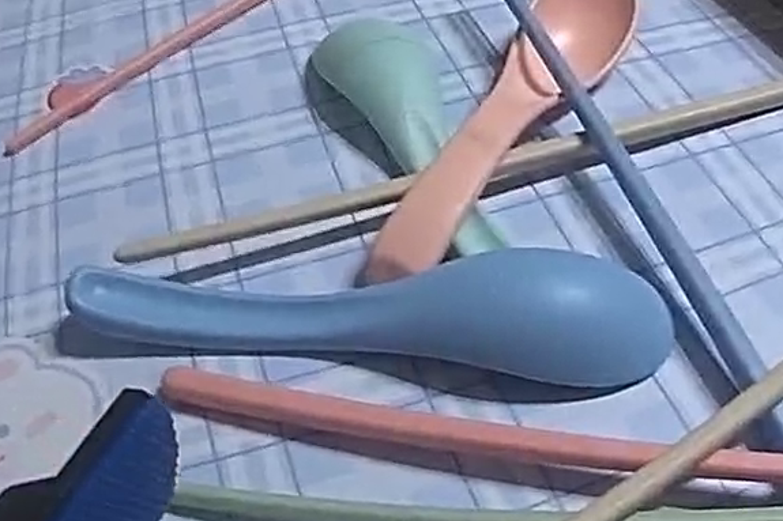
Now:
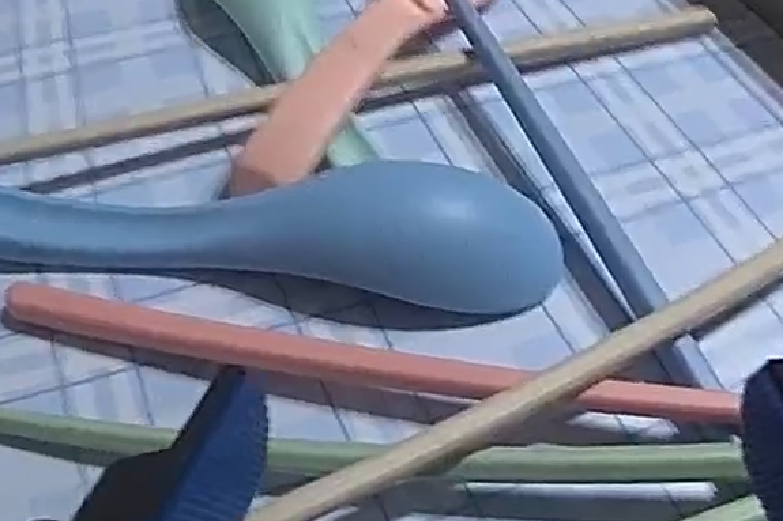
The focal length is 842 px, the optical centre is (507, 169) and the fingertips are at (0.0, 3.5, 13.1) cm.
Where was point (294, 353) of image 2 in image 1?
[430, 429]
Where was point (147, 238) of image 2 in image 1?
[290, 324]
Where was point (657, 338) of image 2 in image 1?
[759, 406]
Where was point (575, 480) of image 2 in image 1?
out of view
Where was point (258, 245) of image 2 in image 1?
[393, 329]
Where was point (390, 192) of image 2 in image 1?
[514, 278]
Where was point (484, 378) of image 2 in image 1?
[601, 449]
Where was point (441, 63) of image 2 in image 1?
[558, 147]
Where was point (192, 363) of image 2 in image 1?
[334, 438]
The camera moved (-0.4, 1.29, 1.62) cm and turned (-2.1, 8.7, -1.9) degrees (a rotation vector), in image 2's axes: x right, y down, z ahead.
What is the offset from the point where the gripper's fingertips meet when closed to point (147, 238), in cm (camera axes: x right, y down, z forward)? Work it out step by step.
In image 1: (290, 324)
Lens distortion: large, but it mostly cancels out here
Corrected for the turn = (290, 324) rotated by (2.1, -8.7, 1.9) degrees = (144, 290)
Disparity in y = 290 - 238 = 52 px
Pixels from centre = 290 - 169 = 121 px
Depth = (focal length * move down - pixels from centre * move ahead) / disparity = (842 * 1.29 - 121 * 1.62) / 52 = (1086.18 - 196.02) / 52 = 890.16 / 52 = 17.1 cm
Right of the camera ~ -7.9 cm
Down from the camera ~ 1.5 cm
From the fingertips = (right, down, depth) - fingertips = (-7.9, 1.5, 17.1) - (0.0, 3.5, 13.1) = (-7.9, -2.0, 4.0) cm
Between the fingers? no
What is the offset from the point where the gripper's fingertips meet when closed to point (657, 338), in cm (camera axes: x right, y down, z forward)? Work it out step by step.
In image 1: (759, 406)
Lens distortion: too large to triangulate
Estimated depth ~ 16.1 cm
Right of the camera = (x - centre x) * depth / focal length = (657 - 507) * 16.1 / 842 = 2.9 cm
Down from the camera = (y - centre y) * depth / focal length = (338 - 169) * 16.1 / 842 = 3.2 cm
From the fingertips = (right, down, depth) - fingertips = (2.9, 3.2, 16.1) - (0.0, 3.5, 13.1) = (2.9, -0.3, 3.0) cm
Between the fingers? no
